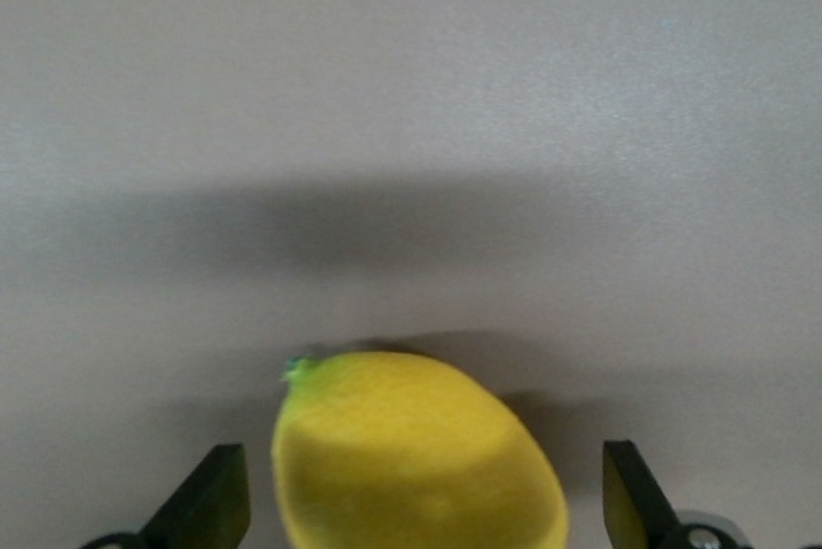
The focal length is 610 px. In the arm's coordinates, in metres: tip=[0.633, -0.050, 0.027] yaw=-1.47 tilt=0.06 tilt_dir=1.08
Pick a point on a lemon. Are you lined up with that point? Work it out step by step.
Lemon: pixel (419, 495)
Where the gripper would land: (426, 451)
Offset right in the picture ~ 0.001 m
Offset up in the picture ~ 0.000 m
Picture right, in the arm's axes = (cos(yaw), sin(yaw)) = (cos(-1.47), sin(-1.47)) = (0.101, -0.995)
Picture up, in the arm's axes = (-sin(yaw), cos(yaw)) = (0.995, 0.101)
Move = offset right * picture right + offset up * picture up = 0.001 * (0.101, -0.995) + 0.000 * (0.995, 0.101) = (0.000, -0.001) m
Target = tip + move = (0.633, -0.050) + (0.000, -0.001) = (0.633, -0.051) m
Length of the move = sqrt(0.000**2 + (-0.001)**2) = 0.001 m
Lined up (within 0.02 m)? 0.001 < 0.02, so yes
